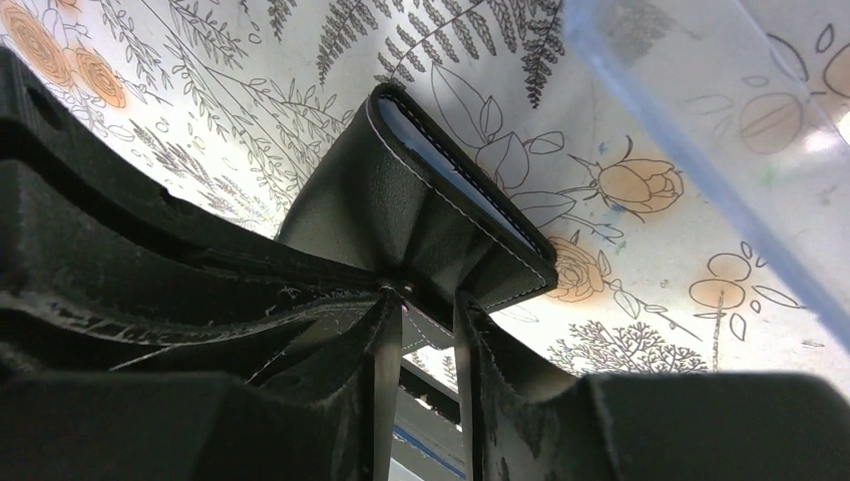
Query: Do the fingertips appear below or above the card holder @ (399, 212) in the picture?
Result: below
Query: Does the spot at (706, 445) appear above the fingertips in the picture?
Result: no
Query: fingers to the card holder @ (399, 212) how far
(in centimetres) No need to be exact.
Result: 3
